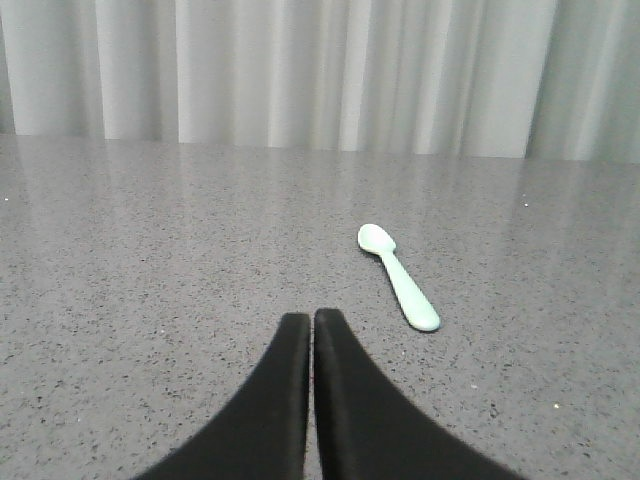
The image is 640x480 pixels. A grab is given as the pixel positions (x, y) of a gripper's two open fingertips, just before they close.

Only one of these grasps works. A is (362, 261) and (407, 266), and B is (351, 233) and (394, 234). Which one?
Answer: A

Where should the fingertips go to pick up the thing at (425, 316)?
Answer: [[371, 275], [413, 274]]

